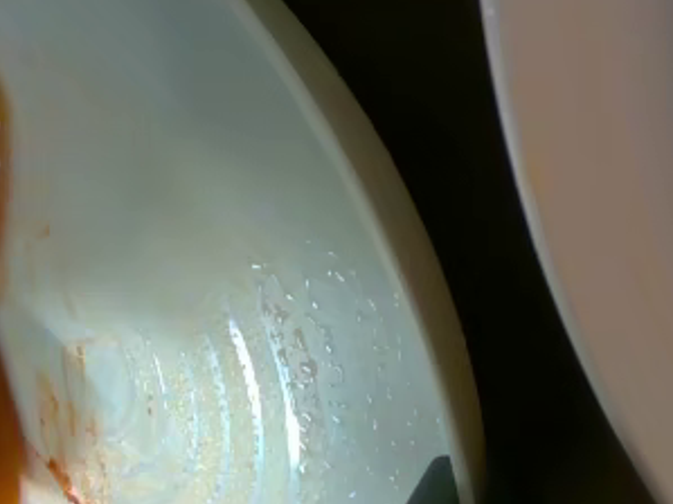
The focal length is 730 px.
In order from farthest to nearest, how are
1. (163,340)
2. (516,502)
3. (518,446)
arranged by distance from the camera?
(163,340) > (518,446) > (516,502)

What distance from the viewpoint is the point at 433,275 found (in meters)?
0.10

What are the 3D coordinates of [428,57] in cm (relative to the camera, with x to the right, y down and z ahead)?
(1.1, -2.4, 8.8)

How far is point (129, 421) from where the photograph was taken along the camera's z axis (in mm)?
148

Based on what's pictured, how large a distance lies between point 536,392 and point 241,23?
0.06m

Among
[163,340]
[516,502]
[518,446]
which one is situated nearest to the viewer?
[516,502]

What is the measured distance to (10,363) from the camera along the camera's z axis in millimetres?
161

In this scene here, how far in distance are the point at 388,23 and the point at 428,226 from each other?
0.03 meters

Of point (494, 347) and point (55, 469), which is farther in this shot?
point (55, 469)

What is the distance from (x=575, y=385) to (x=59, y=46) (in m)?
0.10

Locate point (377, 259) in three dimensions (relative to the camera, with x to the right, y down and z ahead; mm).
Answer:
(6, 1, 102)

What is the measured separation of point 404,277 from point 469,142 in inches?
0.78

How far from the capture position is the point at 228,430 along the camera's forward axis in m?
0.13

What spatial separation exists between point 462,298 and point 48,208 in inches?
3.31

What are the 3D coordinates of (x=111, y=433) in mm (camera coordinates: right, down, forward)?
(-42, 35, 152)

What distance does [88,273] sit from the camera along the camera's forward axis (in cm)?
14.2

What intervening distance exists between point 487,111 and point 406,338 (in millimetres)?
35

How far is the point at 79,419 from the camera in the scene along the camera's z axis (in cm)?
15.6

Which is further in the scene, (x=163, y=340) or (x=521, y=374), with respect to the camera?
(x=163, y=340)

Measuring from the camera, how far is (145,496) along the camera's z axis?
15.1 cm

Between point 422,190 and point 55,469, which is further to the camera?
point 55,469

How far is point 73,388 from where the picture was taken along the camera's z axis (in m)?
0.15

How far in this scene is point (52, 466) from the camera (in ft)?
0.54
